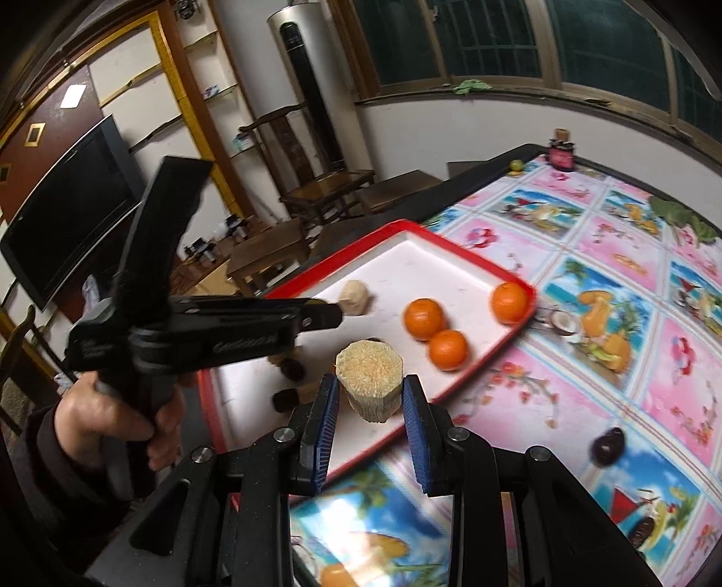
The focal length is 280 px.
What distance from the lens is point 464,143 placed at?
1316mm

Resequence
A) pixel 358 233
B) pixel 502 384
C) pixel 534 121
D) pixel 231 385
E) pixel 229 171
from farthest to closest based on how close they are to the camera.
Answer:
pixel 229 171 → pixel 534 121 → pixel 358 233 → pixel 231 385 → pixel 502 384

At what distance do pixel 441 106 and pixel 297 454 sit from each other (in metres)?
1.74

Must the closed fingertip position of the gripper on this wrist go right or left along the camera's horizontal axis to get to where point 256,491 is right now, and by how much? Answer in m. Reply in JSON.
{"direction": "left", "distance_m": 0.029}

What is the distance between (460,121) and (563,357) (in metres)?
1.55

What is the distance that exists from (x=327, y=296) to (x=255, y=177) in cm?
185.3

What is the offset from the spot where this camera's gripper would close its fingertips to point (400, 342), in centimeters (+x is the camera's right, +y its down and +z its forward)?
(2.7, -0.8, 11.7)

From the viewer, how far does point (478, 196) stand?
408 mm

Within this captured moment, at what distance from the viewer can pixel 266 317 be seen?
0.13 meters

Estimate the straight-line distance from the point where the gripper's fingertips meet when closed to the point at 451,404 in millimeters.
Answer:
101

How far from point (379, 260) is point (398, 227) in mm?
52

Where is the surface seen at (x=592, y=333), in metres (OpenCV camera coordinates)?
(0.209, 0.022, 0.197)

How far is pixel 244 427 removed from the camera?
222 mm

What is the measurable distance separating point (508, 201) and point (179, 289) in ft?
5.81

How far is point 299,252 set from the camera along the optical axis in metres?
1.12

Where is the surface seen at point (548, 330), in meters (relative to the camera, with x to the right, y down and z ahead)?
(0.165, 0.018, 0.216)

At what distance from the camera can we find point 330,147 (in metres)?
1.59

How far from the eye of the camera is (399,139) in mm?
1652

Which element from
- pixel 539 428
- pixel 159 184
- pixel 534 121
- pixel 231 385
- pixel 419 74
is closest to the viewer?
pixel 159 184

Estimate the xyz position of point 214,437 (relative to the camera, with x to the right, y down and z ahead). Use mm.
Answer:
(-131, 108, 193)

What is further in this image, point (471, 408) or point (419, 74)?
point (419, 74)

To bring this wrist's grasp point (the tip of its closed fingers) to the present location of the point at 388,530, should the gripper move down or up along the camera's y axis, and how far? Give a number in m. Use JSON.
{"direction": "down", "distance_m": 0.110}

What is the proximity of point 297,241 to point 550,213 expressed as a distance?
949 mm

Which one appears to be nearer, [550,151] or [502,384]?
[502,384]

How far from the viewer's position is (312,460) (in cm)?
7.2

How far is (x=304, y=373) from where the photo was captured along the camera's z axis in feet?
0.81

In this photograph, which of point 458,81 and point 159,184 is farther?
point 458,81
